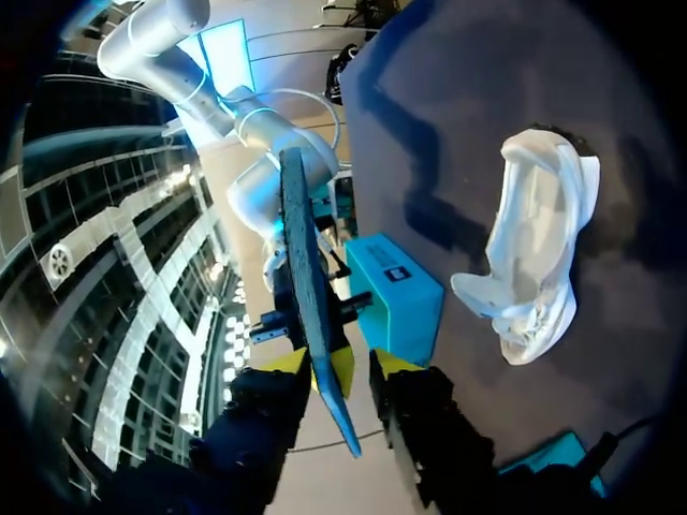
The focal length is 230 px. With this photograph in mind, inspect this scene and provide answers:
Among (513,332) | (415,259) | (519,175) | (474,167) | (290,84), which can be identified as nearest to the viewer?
(519,175)

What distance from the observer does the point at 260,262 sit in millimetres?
2688

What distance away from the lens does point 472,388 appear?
389 mm

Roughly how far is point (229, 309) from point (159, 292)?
2.471 metres

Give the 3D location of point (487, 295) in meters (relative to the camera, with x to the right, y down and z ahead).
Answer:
(0.136, 0.030, 0.179)

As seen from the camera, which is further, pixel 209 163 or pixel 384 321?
pixel 209 163

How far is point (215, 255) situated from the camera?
6.263 metres

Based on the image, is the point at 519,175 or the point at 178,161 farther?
the point at 178,161

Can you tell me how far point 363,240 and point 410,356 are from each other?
389mm

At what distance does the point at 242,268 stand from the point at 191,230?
3.947 m

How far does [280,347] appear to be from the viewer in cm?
220.4

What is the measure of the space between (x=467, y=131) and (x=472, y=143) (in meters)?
0.023

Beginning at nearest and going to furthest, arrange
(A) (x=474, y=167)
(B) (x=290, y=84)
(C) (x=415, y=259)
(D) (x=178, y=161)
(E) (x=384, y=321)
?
(A) (x=474, y=167) < (C) (x=415, y=259) < (E) (x=384, y=321) < (B) (x=290, y=84) < (D) (x=178, y=161)

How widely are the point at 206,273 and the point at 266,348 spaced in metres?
4.850

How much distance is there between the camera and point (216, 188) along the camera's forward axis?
2.029 metres

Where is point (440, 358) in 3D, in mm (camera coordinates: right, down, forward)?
(265, 257, 530)

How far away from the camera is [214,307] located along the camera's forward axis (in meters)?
5.915

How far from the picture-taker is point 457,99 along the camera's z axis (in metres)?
0.261

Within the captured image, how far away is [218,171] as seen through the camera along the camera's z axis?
6.348ft

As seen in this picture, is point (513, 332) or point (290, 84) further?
point (290, 84)

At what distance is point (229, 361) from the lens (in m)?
5.105

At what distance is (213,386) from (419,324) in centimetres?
582.3

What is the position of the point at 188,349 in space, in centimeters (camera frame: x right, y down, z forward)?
(-375.2, 211.1, 434.1)
